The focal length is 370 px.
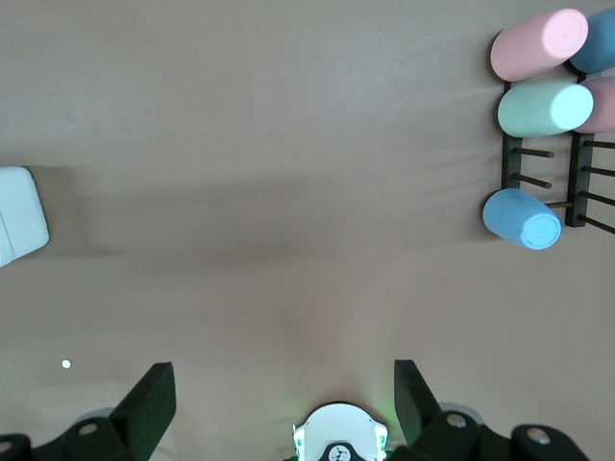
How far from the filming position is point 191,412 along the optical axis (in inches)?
29.91

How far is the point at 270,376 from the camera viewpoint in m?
0.725

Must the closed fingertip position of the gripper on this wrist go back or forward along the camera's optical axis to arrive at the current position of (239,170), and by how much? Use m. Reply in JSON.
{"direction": "forward", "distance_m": 0.446}

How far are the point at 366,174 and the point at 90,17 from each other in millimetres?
480

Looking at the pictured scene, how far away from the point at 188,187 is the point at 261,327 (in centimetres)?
28.7

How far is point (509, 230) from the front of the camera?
1.701ft

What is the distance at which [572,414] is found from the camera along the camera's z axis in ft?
2.362

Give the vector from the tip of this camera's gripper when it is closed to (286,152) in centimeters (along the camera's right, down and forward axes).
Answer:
(-2.6, -18.8, 43.4)

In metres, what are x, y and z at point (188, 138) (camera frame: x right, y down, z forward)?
(-0.195, -0.151, 0.599)

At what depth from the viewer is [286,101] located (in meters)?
0.575

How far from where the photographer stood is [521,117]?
0.500 meters

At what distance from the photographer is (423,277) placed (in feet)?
2.131

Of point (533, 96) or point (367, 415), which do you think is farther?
point (367, 415)

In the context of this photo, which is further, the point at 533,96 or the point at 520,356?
the point at 520,356

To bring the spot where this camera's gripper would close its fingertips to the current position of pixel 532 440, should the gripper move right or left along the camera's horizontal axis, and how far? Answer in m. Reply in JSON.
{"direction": "right", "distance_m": 0.067}

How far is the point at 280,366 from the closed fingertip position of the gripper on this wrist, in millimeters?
589

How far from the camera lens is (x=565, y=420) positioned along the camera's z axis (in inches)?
28.52

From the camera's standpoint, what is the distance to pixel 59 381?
751 millimetres

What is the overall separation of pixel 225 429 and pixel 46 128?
65.7 centimetres

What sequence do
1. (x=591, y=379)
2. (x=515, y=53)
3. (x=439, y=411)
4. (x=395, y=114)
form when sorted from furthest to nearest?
(x=591, y=379) → (x=395, y=114) → (x=515, y=53) → (x=439, y=411)

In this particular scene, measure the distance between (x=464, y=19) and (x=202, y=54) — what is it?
38.8cm

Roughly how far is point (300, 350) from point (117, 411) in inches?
24.14

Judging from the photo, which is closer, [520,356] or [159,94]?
[159,94]

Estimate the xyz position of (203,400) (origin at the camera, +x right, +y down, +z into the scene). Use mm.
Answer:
(-216, 340, 748)

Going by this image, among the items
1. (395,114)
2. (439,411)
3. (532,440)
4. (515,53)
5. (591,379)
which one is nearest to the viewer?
(532,440)

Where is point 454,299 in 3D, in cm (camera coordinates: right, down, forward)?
(25.6, 12.0, 65.9)

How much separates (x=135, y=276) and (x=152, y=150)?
23.2cm
